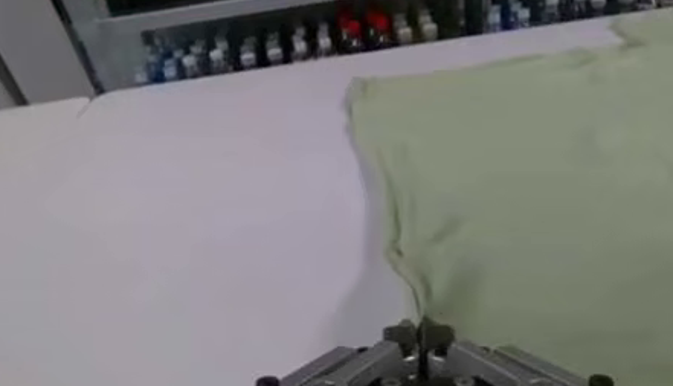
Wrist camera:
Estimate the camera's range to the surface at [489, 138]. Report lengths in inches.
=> 18.8 inches
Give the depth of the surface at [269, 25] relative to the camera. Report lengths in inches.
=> 62.5 inches
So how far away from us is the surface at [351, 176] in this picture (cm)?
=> 46.6 centimeters
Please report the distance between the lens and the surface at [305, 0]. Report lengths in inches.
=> 52.2 inches
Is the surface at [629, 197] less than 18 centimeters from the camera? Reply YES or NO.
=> NO
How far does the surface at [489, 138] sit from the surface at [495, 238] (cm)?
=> 14.3 centimeters
